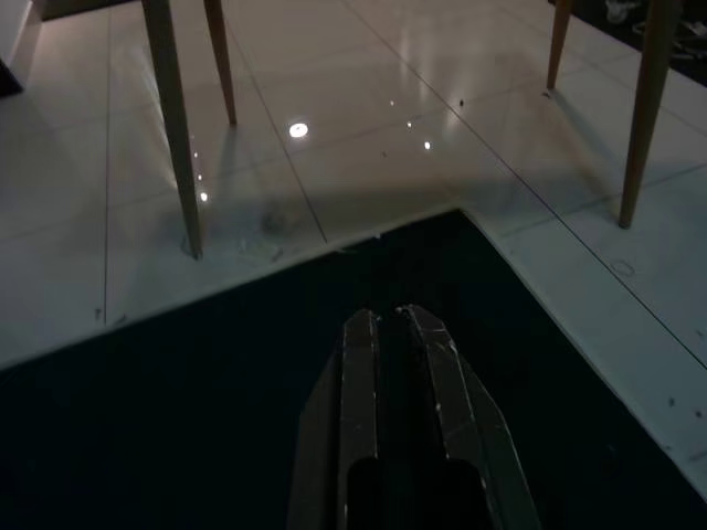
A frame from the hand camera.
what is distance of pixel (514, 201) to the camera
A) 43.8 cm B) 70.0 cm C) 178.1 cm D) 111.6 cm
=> D)
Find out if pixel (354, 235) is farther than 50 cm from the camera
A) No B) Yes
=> B)
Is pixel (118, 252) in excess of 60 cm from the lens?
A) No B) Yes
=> B)
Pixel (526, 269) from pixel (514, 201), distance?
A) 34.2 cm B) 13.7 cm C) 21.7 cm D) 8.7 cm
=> C)
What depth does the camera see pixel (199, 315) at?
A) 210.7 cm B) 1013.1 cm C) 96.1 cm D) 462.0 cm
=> C)
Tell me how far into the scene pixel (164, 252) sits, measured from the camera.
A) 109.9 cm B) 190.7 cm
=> A)
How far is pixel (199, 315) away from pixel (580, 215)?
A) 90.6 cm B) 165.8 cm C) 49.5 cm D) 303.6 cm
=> A)
